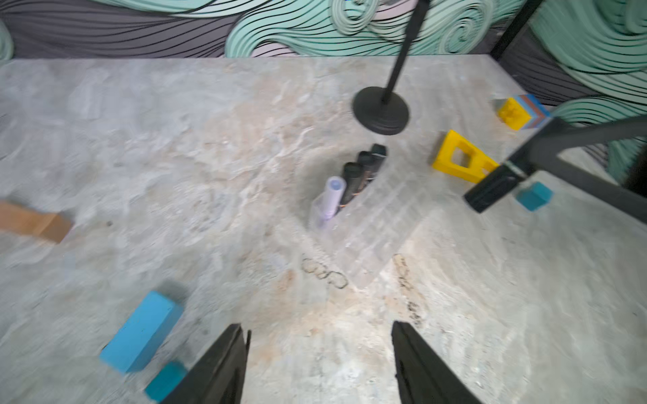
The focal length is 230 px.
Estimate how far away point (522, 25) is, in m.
0.595
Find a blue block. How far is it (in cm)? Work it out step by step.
Location: (129, 352)
Edge pixels: (126, 321), (158, 347)
Size in the image = sqrt((158 - 126)^2 + (347 - 321)^2) = 41 px
Actual size: about 3.6 cm
Distance = focal length * actual size / size in the image = 230 * 3.6 / 41 = 20.2 cm
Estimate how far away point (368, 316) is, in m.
0.262
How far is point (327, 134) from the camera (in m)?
0.389
